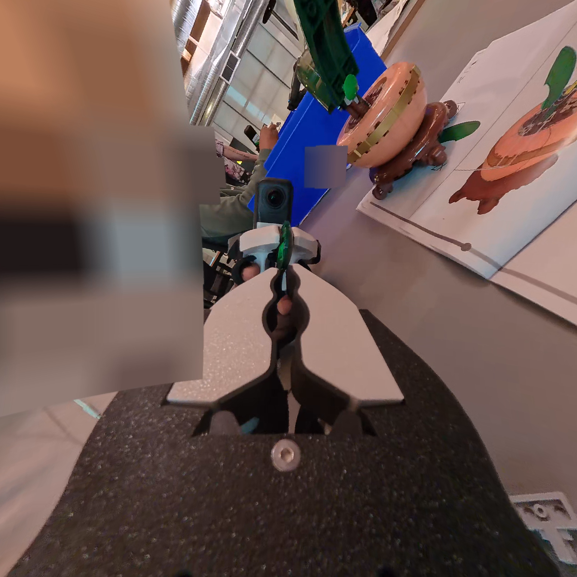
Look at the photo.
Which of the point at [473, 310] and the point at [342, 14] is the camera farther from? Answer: The point at [342, 14]
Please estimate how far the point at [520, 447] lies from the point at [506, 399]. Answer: 0.7 in
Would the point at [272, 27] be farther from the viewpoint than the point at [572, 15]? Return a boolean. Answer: True
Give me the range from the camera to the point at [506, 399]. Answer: 3.9 in
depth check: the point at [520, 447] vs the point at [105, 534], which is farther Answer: The point at [520, 447]
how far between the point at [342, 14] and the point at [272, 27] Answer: 117.0 in
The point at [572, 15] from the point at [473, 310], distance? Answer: 8.3 in
